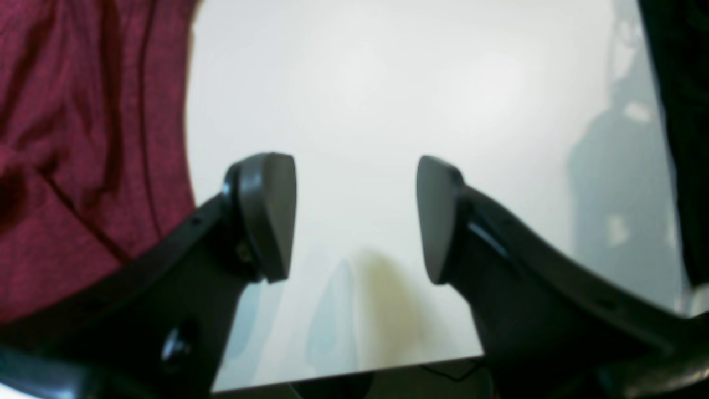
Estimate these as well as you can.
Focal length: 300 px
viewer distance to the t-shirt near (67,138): 13.9 cm
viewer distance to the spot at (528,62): 21.3 cm
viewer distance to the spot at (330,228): 16.3 cm
